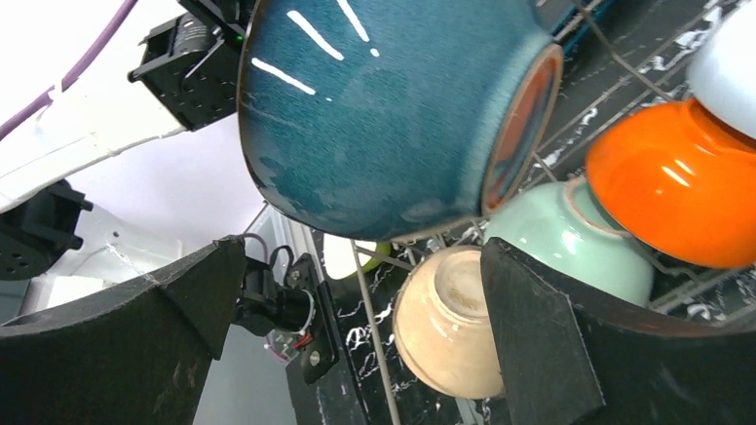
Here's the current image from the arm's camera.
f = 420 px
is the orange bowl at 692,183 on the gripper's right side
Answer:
Yes
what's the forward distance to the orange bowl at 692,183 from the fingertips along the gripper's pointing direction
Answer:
About 6.6 cm
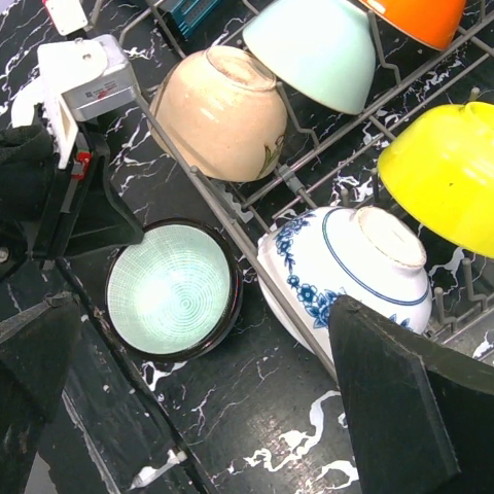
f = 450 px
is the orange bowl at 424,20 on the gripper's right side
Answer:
Yes
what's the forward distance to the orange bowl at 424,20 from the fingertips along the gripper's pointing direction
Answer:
About 25.9 cm
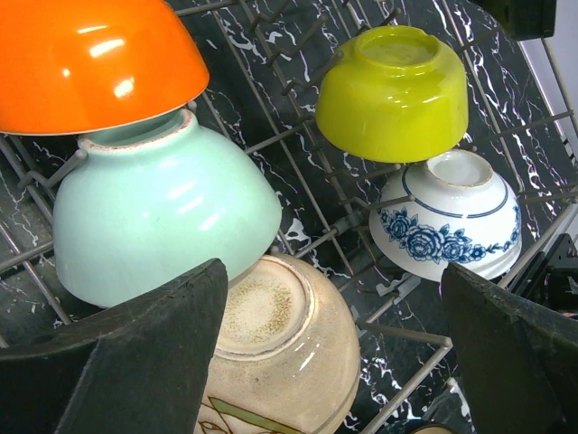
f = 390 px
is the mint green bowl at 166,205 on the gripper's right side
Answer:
No
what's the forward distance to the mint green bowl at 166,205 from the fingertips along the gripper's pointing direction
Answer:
About 3.4 cm
